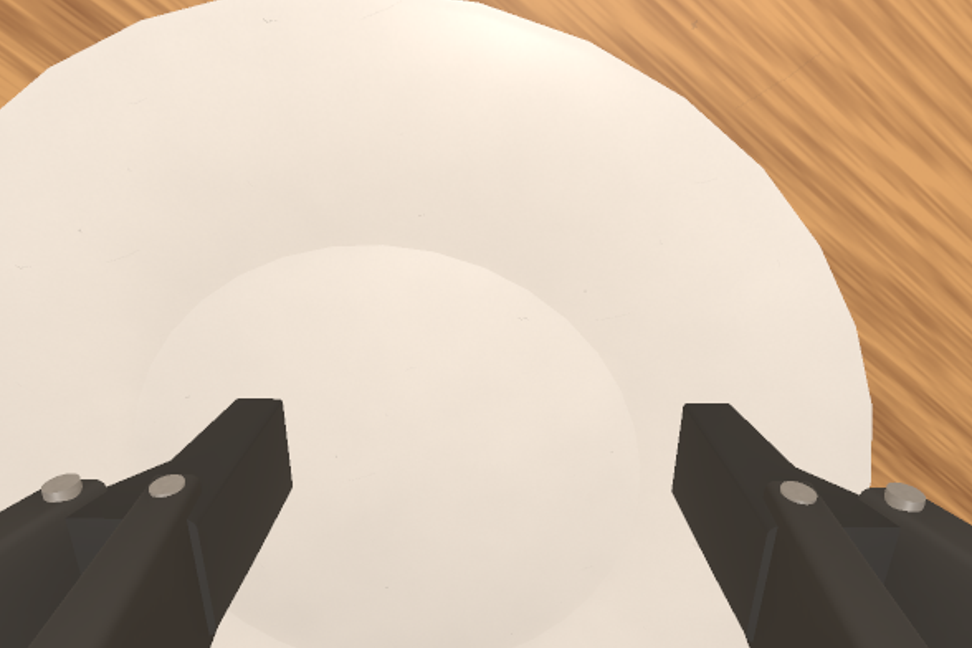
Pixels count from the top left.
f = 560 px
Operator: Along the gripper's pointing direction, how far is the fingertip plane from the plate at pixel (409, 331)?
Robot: About 4 cm.
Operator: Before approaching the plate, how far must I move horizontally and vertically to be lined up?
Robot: Left 2 cm; up 1 cm.
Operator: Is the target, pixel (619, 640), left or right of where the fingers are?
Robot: Right.
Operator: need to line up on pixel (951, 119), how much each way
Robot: Right 11 cm; up 6 cm.
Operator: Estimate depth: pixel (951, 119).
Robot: About 13 cm.
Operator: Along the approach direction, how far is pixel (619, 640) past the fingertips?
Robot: About 4 cm.
